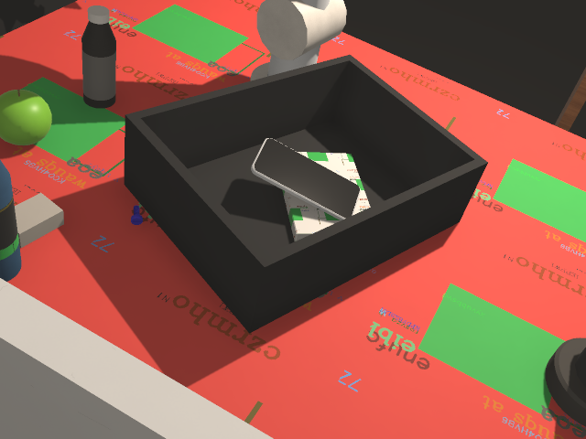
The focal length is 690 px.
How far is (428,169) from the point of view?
3.432 ft

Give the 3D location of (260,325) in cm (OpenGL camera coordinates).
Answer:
(-3.9, -12.8, -83.7)

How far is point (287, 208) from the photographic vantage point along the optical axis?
0.996 meters

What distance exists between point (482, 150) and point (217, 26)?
0.555 meters

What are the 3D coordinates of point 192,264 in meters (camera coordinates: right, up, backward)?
(-0.128, -0.058, -0.891)

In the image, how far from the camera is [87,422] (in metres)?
0.256

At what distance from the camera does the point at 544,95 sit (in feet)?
9.055

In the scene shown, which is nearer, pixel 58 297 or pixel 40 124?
pixel 58 297

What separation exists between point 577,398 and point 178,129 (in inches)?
24.23

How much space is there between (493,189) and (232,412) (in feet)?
1.972

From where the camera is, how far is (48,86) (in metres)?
1.107

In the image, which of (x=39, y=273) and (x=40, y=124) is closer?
(x=39, y=273)

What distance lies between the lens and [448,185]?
0.929 m

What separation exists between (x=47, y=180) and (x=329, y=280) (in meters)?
0.410

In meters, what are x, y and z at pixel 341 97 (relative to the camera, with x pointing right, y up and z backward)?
(0.081, 0.203, -1.144)

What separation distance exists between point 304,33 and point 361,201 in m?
0.270

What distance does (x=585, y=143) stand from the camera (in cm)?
128.3

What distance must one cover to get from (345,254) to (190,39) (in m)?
0.620

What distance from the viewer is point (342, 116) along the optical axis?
3.801 feet

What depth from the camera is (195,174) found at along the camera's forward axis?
101.6 cm
